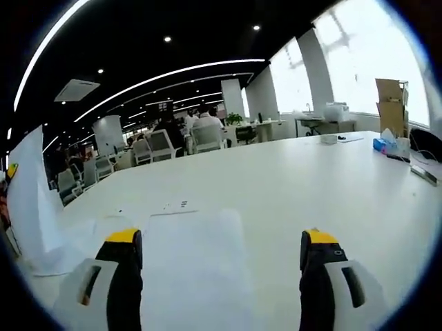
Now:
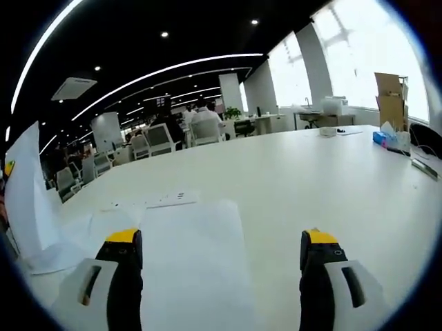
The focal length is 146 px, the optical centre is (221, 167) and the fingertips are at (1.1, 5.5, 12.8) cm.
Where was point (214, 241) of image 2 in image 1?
[216, 248]
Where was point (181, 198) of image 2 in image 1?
[184, 206]
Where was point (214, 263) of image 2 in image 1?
[215, 268]
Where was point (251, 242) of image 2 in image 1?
[252, 249]
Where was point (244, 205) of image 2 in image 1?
[246, 213]
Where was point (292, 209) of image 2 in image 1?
[292, 217]
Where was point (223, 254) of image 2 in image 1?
[224, 261]
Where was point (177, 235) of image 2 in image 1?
[180, 242]
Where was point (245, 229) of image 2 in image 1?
[246, 237]
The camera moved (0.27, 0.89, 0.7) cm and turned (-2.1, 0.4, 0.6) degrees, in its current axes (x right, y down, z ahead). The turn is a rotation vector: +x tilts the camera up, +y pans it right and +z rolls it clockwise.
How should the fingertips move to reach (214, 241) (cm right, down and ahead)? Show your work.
In image 1: (216, 248)
Lens distortion: too large to triangulate
Estimated depth ≈ 18.1 cm
Right of the camera ≈ -1.0 cm
Down from the camera ≈ 10.2 cm
From the fingertips = (right, down, depth) - fingertips = (-1.0, 10.2, 18.1) - (1.1, 5.5, 12.8) = (-2.1, 4.7, 5.3) cm
Would closing now pinch that exact spot? no
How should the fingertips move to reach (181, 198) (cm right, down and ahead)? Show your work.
In image 1: (184, 206)
Lens distortion: small
Corrected for the turn = (184, 206) rotated by (2.1, -0.4, -0.6) degrees = (184, 201)
Parallax in x = 184 - 181 = 3 px, too small to triangulate
Estimated depth ≈ 31.4 cm
Right of the camera ≈ -9.0 cm
Down from the camera ≈ 6.9 cm
From the fingertips = (right, down, depth) - fingertips = (-9.0, 6.9, 31.4) - (1.1, 5.5, 12.8) = (-10.1, 1.4, 18.6) cm
Would closing now pinch that exact spot? no
